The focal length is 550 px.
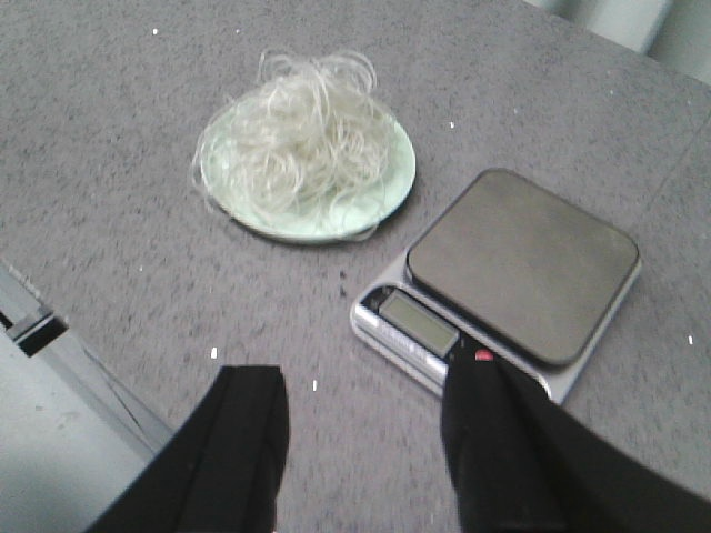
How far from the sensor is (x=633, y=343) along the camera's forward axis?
0.41 meters

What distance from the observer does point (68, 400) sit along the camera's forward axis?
48.07 inches

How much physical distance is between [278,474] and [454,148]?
453 mm

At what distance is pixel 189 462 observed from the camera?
8.6 centimetres

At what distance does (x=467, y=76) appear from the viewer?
0.59 meters

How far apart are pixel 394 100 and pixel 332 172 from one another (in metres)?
0.17

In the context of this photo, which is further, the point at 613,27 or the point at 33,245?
the point at 613,27

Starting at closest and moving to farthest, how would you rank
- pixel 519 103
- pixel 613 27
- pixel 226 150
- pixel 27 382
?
pixel 226 150, pixel 519 103, pixel 613 27, pixel 27 382

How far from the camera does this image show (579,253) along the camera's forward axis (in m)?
0.41

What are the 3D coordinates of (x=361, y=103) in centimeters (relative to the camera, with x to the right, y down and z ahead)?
(0.8, -12.2, 44.5)

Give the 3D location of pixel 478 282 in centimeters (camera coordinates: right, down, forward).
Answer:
(8.9, 2.1, 38.8)

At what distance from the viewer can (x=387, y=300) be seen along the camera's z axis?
1.278ft

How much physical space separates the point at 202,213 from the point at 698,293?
405 mm

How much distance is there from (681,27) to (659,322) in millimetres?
385

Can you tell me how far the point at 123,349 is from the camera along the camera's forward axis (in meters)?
0.38

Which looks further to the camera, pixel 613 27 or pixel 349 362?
pixel 613 27

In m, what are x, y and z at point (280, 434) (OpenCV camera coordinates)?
(-0.014, 0.036, 0.110)

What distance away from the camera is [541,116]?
56.1 centimetres

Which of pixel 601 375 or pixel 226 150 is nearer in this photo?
pixel 601 375

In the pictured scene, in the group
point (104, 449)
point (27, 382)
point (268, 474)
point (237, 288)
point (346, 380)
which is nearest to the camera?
point (268, 474)

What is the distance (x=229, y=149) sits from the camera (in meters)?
0.46

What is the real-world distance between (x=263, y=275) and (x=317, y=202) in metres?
0.07

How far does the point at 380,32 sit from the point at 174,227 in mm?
345
